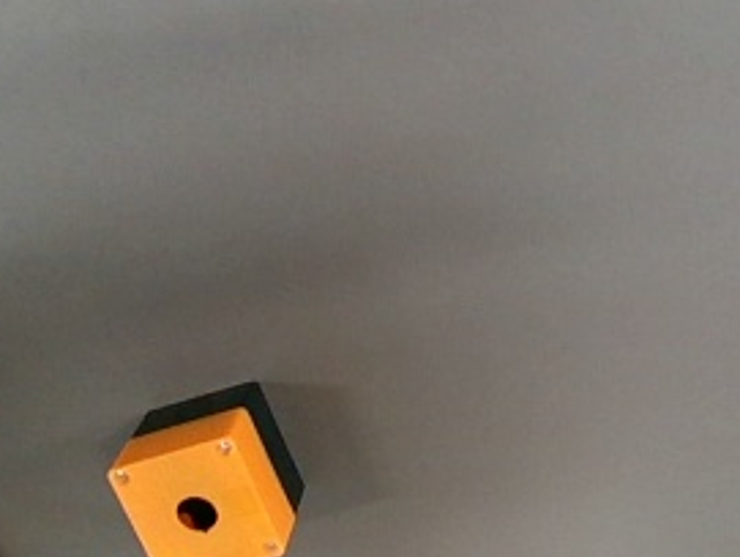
Prompt: Could you estimate how far the spot at pixel [279, 91] is from the camera?
Response: 56.5 cm

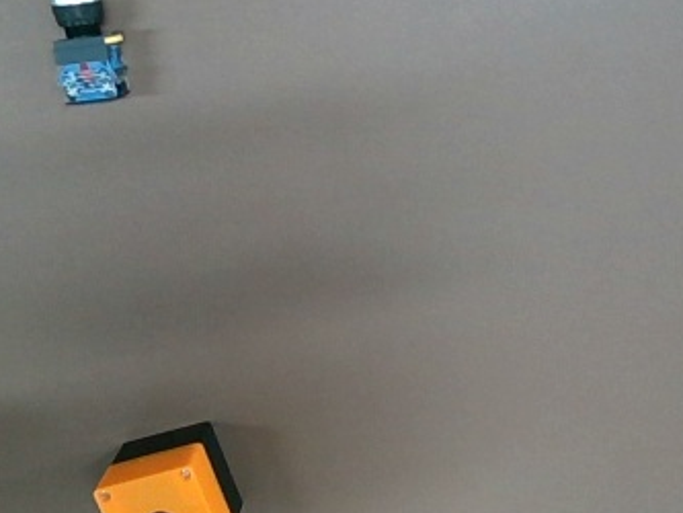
Prompt: Could you estimate how far the spot at pixel [667, 230] is from the camera?
Response: 54.6 cm

